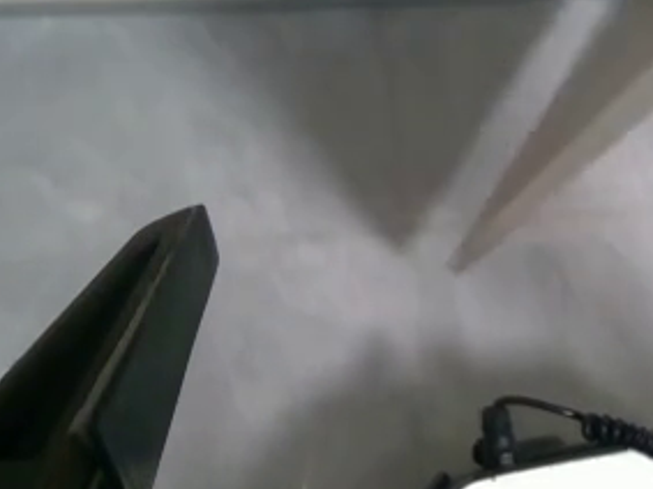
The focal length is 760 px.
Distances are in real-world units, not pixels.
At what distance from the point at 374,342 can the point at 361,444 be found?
111mm

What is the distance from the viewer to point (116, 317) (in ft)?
0.436

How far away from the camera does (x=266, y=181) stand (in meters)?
0.867

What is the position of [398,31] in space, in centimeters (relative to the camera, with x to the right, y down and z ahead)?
(9.1, -26.2, 91.5)

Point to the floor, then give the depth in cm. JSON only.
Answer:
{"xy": [167, 137], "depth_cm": 87.3}

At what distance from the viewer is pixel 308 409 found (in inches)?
31.92

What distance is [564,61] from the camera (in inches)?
36.03

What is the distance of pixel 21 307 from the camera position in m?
0.829

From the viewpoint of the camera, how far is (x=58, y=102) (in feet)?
2.871

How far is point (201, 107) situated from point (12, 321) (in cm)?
30.4

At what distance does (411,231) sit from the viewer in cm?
86.1

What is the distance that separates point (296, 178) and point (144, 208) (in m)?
0.168

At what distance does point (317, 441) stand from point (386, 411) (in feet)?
0.264

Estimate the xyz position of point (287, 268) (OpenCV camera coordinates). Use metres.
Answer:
(-0.039, 0.027, 0.846)

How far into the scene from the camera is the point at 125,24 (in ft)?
2.958
